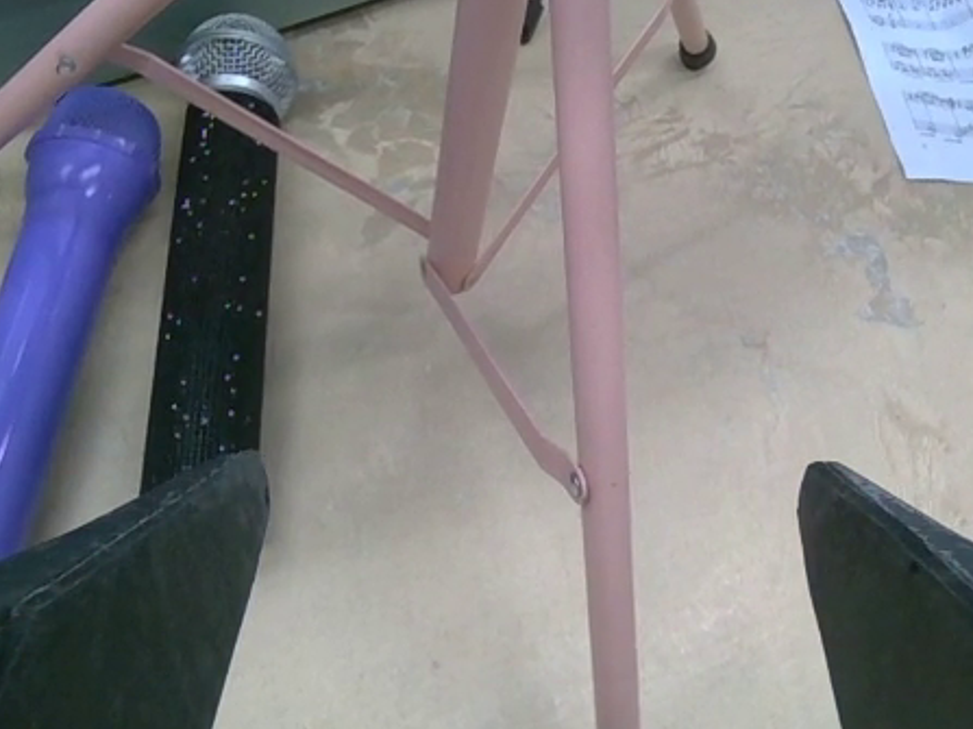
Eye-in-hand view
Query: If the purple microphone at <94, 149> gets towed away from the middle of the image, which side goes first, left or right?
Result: left
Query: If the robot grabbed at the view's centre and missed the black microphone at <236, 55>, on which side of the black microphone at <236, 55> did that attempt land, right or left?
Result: right
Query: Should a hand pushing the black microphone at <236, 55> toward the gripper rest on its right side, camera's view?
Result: no
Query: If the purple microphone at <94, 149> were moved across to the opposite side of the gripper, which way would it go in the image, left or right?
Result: right
